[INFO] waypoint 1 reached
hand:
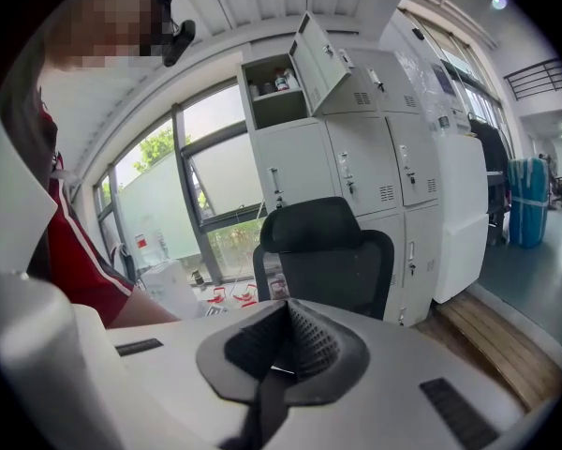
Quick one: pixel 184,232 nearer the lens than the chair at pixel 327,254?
No.

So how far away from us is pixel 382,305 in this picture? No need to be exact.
0.35 metres, roughly.

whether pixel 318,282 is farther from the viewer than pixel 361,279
Yes.

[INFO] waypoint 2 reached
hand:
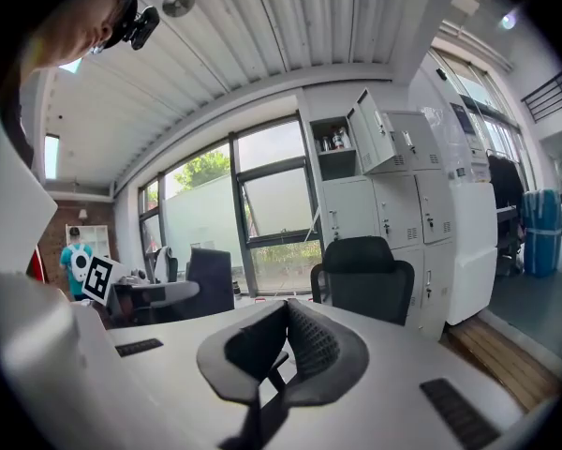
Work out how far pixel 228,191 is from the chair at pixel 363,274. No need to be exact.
~1.82 metres

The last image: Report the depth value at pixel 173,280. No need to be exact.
About 1.52 metres from the camera.

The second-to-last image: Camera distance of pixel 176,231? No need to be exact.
1.53 metres.

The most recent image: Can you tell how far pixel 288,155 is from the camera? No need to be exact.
Close to 1.68 metres.

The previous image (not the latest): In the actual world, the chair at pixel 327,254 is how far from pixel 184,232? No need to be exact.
My estimate is 1.69 metres.

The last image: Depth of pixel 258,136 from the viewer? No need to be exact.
I'd estimate 1.80 metres.

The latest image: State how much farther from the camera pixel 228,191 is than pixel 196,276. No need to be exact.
By about 1.66 metres.

